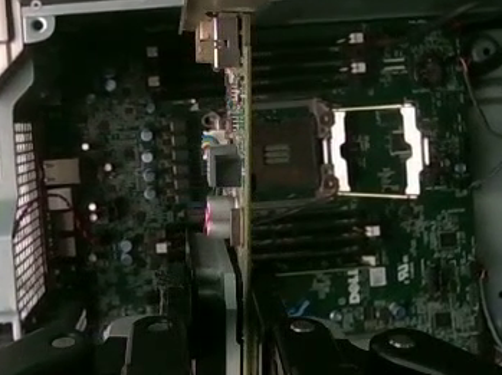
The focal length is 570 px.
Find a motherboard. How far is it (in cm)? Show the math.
Position in the image: (360, 210)
Opposite edges: (44, 172), (469, 186)
Span in the image = √((469 − 44)² + (186 − 172)²) = 425 px
True span ≈ 30.3 cm
Depth = focal length × true span / span in the image = 570 × 30.3 / 425 = 40.6 cm
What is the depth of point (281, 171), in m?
0.41
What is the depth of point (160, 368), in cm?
9.1
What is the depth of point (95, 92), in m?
0.41
